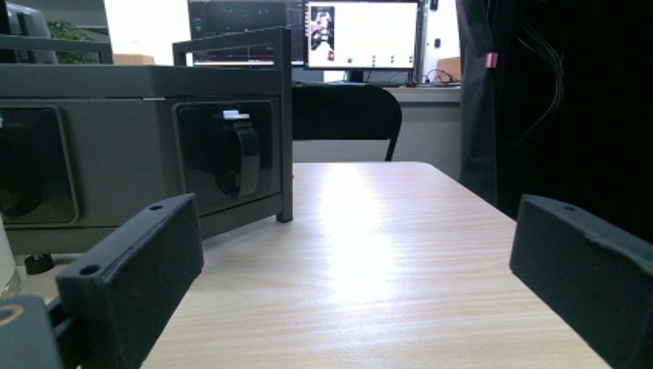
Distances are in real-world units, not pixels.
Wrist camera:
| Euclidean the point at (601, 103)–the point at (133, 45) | 4400 mm |
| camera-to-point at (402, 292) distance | 124 mm |
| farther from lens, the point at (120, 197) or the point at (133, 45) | The point at (133, 45) |
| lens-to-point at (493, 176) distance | 882 mm |
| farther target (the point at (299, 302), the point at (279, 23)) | The point at (279, 23) |
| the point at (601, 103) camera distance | 1103 mm |
